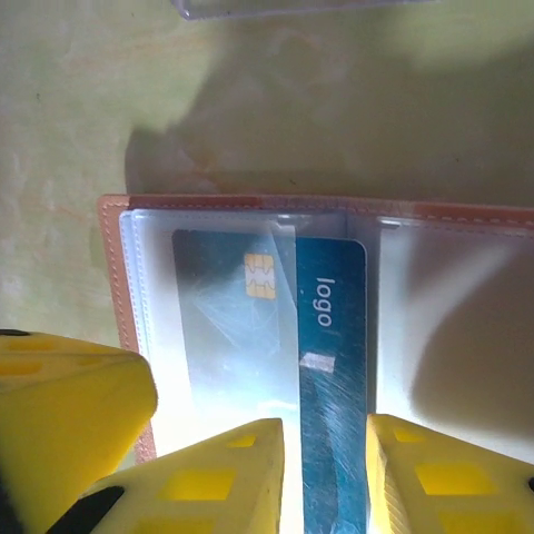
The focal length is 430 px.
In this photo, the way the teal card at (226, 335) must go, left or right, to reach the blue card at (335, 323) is right.
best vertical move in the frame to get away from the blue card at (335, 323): down
